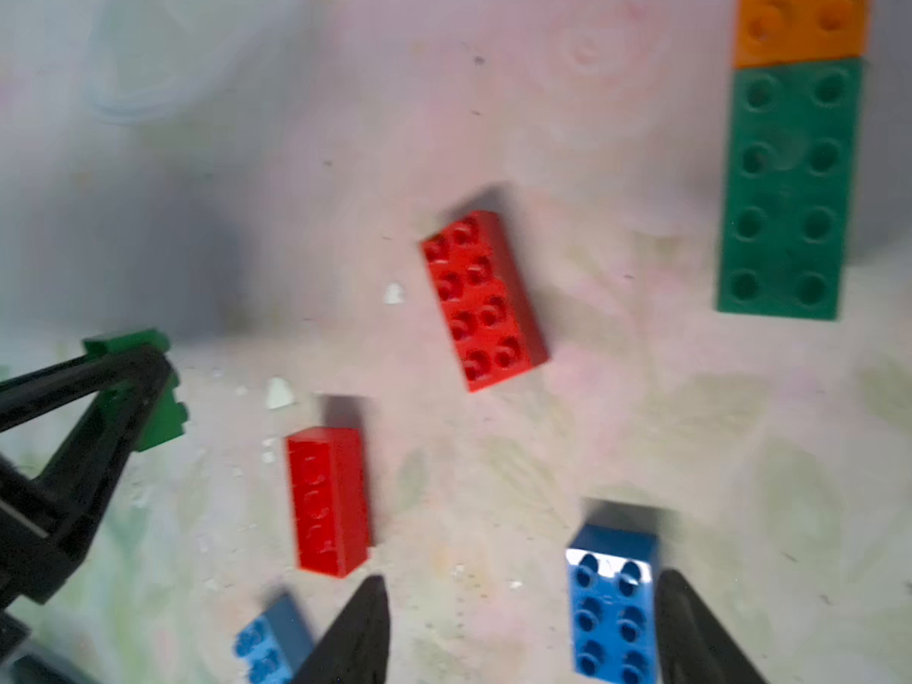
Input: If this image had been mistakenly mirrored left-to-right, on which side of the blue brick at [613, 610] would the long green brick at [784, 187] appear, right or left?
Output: Left.
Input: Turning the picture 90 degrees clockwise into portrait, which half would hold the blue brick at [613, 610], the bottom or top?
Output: Bottom.
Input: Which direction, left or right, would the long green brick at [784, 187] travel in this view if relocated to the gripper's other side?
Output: Left.
